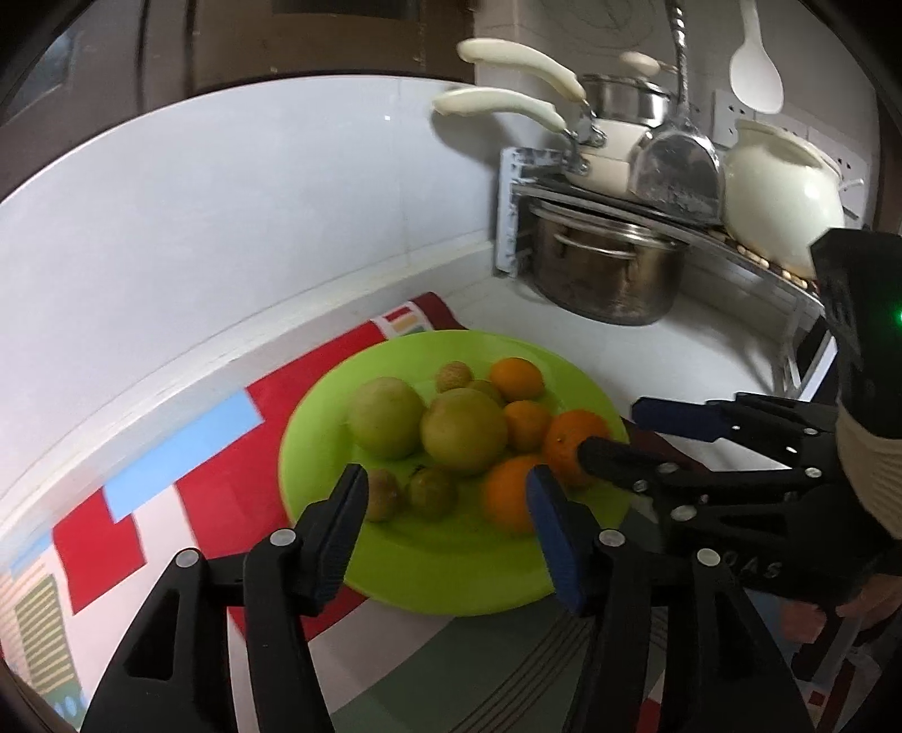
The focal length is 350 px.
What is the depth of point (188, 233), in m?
0.175
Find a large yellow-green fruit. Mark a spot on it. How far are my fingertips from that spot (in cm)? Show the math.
Where the fingertips would meet: at (447, 473), depth ≈ 13.1 cm
Large yellow-green fruit: at (461, 428), depth ≈ 17.7 cm
Forward = object depth - fingertip depth = 17.7 - 13.1 = 4.6 cm
Right of the fingertips ≈ 0.7 cm
Down from the fingertips ≈ -1.1 cm
Straight-line distance = √(forward² + right² + down²) = √(4.6² + 0.7² + (-1.1)²) = 4.8 cm
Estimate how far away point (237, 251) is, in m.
0.212
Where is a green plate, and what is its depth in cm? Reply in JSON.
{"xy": [458, 566], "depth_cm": 15.3}
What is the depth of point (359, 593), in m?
0.150
